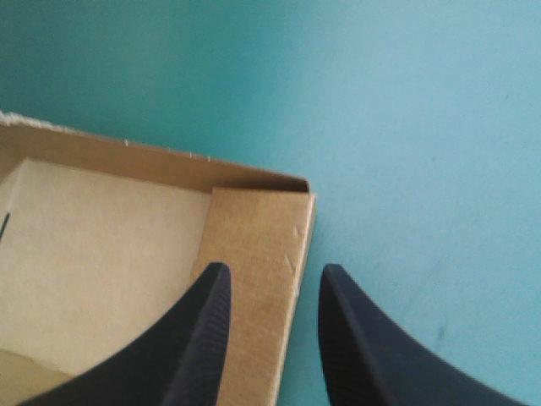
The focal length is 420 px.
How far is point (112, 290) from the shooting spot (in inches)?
14.52

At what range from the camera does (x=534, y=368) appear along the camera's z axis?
321 mm

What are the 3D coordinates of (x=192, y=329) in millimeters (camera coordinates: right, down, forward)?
(-15, 29, 83)

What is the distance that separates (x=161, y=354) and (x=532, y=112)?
1.299ft

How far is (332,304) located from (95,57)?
413mm

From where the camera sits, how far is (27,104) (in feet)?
1.390

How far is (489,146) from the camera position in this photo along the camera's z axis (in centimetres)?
36.5

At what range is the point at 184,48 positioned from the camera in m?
0.420

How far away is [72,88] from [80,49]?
0.043 metres

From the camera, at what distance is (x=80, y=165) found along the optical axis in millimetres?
389

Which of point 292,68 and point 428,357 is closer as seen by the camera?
point 428,357

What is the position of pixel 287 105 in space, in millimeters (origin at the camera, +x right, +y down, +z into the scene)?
(17, -74, 394)

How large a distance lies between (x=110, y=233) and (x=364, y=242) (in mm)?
227

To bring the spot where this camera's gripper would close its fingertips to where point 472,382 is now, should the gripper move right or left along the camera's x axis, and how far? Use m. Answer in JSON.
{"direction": "right", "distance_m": 0.031}

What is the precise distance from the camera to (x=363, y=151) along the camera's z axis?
37.5cm

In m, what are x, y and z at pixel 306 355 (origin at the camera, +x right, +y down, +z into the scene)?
(0.030, 0.140, 0.341)

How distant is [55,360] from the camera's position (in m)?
0.359

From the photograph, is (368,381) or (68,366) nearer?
(368,381)

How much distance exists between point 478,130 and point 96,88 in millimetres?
363

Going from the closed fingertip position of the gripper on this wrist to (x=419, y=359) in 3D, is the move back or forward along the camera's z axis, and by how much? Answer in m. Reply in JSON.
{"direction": "back", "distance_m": 0.048}

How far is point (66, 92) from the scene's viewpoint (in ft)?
1.385

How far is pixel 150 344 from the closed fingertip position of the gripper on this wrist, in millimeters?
51

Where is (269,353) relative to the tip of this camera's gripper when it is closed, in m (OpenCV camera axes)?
(-0.002, 0.075, 0.142)

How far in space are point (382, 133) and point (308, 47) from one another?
111 mm

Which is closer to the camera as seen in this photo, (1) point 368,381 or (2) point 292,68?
(1) point 368,381
